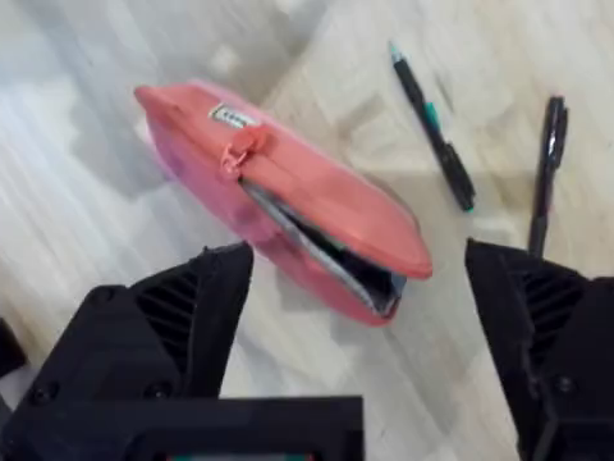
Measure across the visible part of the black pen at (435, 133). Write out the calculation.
True size ≈ 14.3 cm
Edges: (390, 44), (472, 207)
Size in the image = √((472 - 390)² + (207 - 44)²) = 182 px
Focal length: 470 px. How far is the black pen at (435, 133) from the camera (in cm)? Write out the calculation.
Distance from the camera = focal length × true size / size in the image = 470 × 14.3 / 182 = 36.9 cm
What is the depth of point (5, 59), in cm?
36.7
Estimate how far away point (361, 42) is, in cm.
36.4
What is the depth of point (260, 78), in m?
0.368
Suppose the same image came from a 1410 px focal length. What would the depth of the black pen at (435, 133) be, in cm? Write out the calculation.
Distance from the camera = focal length × true size / size in the image = 1410 × 14.3 / 182 = 110.8 cm
